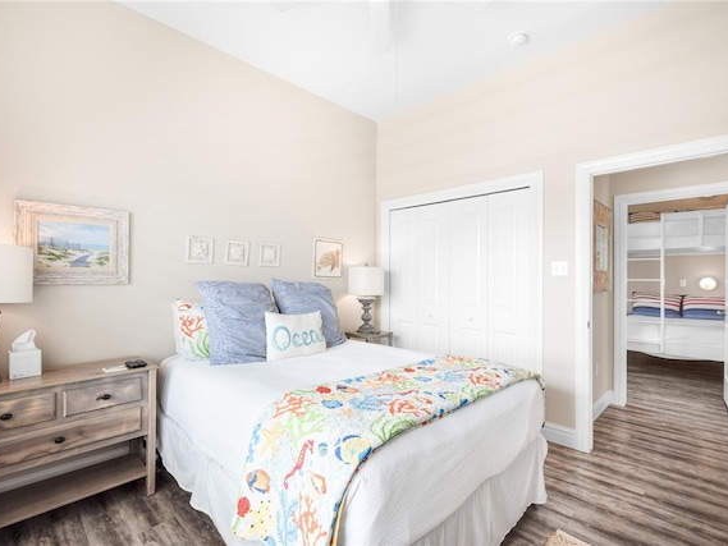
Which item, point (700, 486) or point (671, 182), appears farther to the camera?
point (671, 182)

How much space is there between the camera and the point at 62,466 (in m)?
2.14

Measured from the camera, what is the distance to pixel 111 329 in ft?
7.65

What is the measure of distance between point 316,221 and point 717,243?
19.4ft

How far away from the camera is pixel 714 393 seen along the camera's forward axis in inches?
169

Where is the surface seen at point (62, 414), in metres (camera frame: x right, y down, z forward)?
(-1.49, 0.70, 1.78)

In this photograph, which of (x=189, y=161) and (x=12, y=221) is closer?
(x=12, y=221)

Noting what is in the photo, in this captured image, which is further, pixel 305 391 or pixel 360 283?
pixel 360 283

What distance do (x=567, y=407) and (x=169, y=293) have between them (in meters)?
3.10

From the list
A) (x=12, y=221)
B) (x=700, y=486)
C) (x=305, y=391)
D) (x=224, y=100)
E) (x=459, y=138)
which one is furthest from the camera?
(x=459, y=138)

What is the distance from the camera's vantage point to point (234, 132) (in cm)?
298

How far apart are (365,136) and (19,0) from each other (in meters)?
2.86

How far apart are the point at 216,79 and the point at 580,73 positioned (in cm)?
276

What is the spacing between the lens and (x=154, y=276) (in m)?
2.53

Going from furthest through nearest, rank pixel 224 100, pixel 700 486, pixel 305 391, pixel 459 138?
1. pixel 459 138
2. pixel 224 100
3. pixel 700 486
4. pixel 305 391

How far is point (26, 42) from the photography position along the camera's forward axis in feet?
6.69

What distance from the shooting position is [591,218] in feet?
9.35

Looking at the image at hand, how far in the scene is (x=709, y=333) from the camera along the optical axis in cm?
514

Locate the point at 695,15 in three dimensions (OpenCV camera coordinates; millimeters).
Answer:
(2072, -1611, 2401)

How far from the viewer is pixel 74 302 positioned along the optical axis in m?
2.19

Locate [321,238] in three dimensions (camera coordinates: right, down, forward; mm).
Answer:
(-423, -341, 3666)

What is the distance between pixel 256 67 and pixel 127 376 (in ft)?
8.51

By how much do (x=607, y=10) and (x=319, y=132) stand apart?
236 cm
